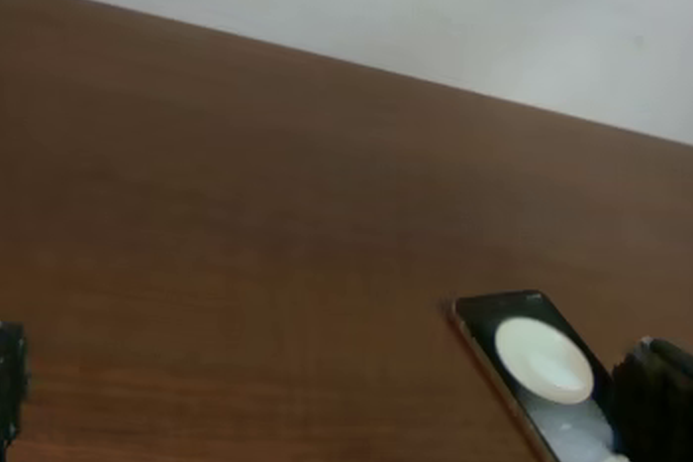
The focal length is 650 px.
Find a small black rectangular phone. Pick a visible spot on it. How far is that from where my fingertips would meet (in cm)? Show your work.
Where the fingertips would meet: pixel (327, 367), depth ~ 9.5 cm
Small black rectangular phone: pixel (567, 429), depth ~ 31.7 cm
Ahead = object depth - fingertip depth = 31.7 - 9.5 = 22.2 cm
Right of the fingertips ~ 11.7 cm
Down from the fingertips ~ 11.0 cm
Total distance = sqrt(ahead**2 + right**2 + down**2) = sqrt(22.2**2 + 11.7**2 + 11.0**2) = 27.4 cm
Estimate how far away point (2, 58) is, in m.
0.468
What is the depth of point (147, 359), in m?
0.290
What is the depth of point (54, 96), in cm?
44.7
